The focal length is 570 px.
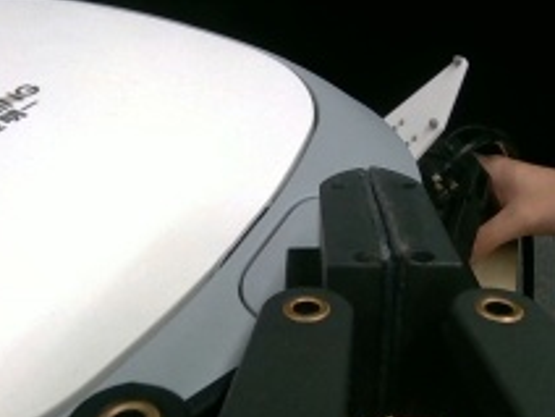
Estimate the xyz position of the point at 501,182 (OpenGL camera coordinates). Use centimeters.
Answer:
(17.9, 2.1, -44.0)

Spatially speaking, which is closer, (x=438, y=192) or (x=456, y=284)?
(x=456, y=284)

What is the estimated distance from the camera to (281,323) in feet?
0.23

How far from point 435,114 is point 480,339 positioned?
1.171 ft

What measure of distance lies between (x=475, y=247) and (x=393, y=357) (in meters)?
0.38

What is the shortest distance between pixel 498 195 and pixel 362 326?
396mm

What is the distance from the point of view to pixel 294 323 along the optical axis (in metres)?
0.07

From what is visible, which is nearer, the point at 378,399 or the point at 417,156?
the point at 378,399

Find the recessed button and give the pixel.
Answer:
(278, 258)

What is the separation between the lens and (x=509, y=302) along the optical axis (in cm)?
7.3

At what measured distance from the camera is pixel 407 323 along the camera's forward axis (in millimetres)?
83

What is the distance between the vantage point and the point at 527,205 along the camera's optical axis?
0.43 m

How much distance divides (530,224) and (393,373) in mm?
386

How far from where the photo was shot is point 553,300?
1.37 m

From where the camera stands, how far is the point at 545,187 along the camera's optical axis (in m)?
0.43

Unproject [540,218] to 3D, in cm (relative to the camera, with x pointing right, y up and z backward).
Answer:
(20.4, -0.8, -42.7)

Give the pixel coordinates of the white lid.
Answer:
(11,205)

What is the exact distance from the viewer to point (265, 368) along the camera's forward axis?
0.06 metres

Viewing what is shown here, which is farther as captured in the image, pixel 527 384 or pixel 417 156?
pixel 417 156
